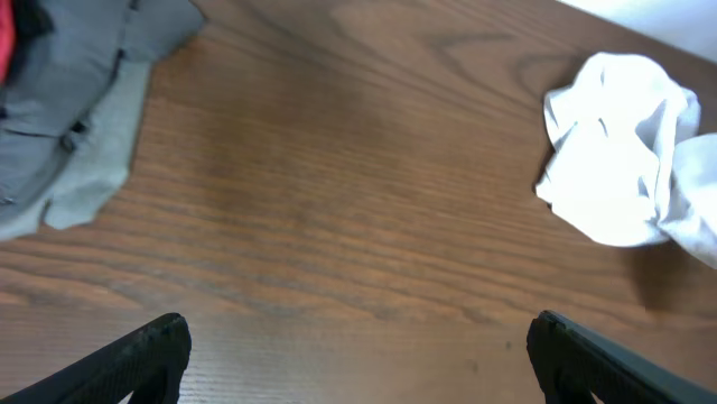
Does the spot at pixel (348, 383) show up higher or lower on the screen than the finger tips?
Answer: Lower
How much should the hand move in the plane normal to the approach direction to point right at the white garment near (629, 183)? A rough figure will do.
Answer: 11 inches right, then 3 inches down
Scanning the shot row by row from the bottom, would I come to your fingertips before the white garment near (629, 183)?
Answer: Yes
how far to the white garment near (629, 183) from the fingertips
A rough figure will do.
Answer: Roughly 16 inches
